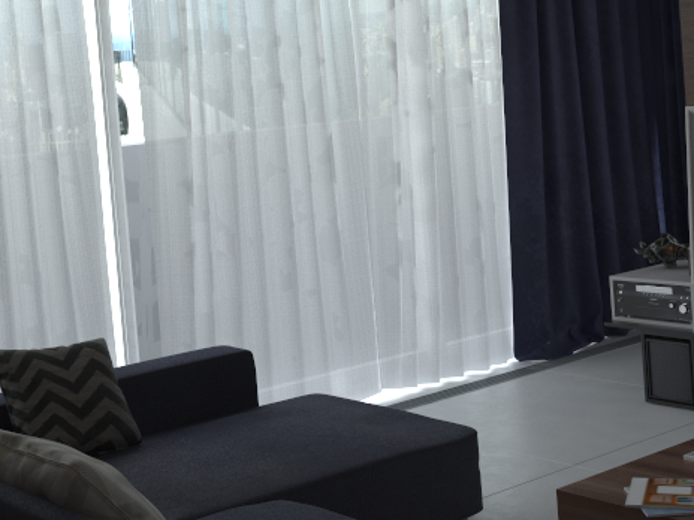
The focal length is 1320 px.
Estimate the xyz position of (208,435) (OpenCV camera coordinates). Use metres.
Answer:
(-0.44, 0.55, 4.23)

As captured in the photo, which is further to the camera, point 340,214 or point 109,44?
point 340,214

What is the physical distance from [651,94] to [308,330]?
2553 millimetres

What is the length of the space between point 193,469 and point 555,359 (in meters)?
3.04

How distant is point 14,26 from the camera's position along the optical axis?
467cm

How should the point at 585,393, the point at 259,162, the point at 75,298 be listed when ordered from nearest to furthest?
1. the point at 75,298
2. the point at 259,162
3. the point at 585,393

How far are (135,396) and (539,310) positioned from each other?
2714 millimetres

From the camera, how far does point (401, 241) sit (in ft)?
19.3

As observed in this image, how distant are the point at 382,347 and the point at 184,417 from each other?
1586 mm

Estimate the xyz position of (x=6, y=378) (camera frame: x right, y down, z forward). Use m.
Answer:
(-1.04, 0.37, 4.03)

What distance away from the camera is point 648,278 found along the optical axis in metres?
5.57

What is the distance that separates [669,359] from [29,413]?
2.71 m

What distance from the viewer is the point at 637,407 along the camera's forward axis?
5543 mm

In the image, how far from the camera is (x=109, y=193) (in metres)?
5.10

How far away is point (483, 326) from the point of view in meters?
6.29

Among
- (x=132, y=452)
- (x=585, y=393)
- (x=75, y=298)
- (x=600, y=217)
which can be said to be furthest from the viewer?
(x=600, y=217)

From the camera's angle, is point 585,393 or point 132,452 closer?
point 132,452

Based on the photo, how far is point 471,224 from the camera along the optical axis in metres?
6.23

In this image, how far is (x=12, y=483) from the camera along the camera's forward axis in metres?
2.84

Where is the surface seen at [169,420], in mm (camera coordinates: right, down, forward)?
(-597, 539, 4467)

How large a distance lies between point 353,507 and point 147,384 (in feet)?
2.94

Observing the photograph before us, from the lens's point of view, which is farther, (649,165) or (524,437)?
(649,165)

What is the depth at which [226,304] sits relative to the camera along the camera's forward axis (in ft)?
17.6
